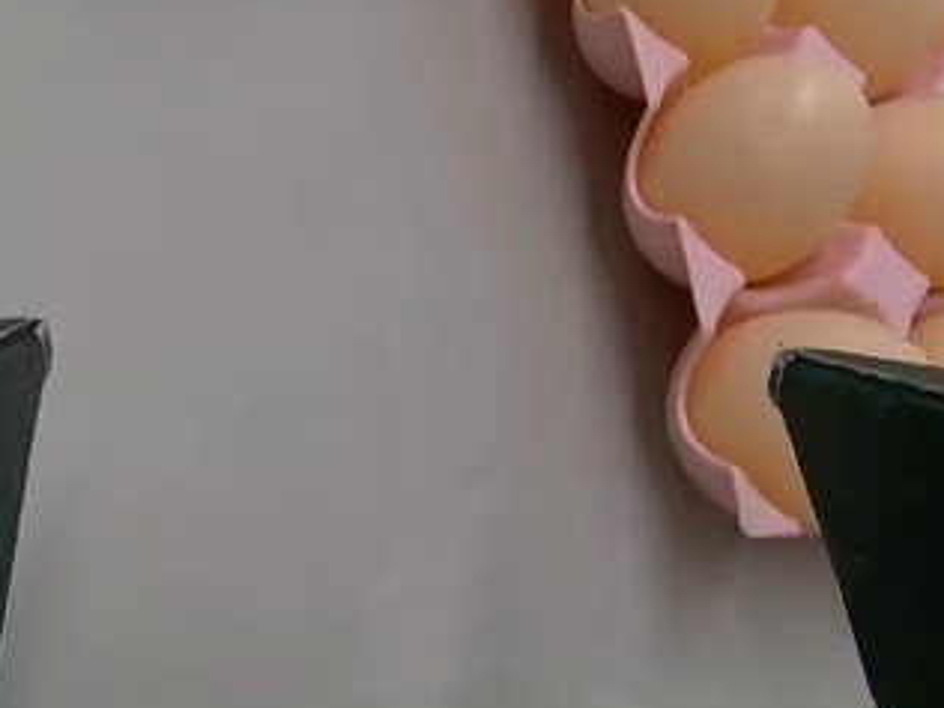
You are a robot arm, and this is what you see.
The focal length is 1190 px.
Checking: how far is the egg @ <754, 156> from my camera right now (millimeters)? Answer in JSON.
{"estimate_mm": 215}
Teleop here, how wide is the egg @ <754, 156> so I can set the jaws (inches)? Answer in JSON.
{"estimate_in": 1.4}
